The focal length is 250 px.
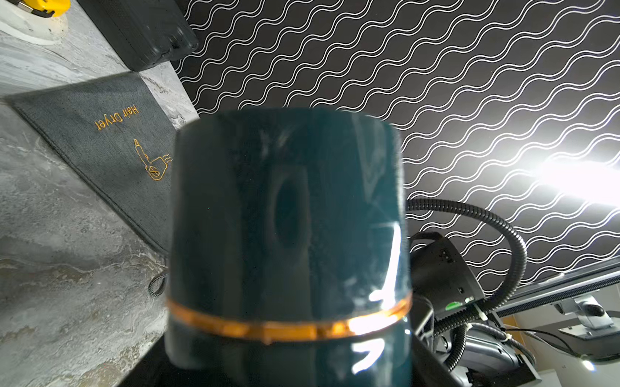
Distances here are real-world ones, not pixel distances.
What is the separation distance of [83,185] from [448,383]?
344 millimetres

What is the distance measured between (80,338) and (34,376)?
0.035 m

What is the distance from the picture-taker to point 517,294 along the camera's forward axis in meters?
0.693

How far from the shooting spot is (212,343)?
54 mm

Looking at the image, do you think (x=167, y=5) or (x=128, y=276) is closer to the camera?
(x=128, y=276)

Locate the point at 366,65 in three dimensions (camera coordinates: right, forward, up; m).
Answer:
(0.125, 0.558, 0.270)

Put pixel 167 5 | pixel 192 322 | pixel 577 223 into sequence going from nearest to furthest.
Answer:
pixel 192 322 → pixel 167 5 → pixel 577 223

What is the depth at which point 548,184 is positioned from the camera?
604 mm

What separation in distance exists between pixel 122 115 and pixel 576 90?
0.851 m

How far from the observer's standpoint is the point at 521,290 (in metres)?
0.685

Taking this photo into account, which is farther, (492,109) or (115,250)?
(492,109)

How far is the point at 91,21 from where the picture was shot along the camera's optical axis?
348 mm

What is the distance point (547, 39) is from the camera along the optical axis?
0.522m

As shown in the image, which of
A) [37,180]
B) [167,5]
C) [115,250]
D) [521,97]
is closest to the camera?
[37,180]

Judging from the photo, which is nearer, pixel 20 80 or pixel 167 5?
pixel 20 80

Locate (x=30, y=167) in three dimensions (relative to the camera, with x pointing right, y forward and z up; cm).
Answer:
(-26.5, 21.3, 2.2)

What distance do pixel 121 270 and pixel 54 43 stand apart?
279 millimetres

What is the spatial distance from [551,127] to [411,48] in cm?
33.8

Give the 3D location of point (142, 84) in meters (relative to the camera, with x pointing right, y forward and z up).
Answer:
(-0.295, 0.405, 0.179)

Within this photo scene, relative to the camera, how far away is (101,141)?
293mm

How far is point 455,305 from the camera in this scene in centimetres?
25.3

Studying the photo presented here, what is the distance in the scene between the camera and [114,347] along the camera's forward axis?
0.232m

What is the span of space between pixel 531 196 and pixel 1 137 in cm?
88.7
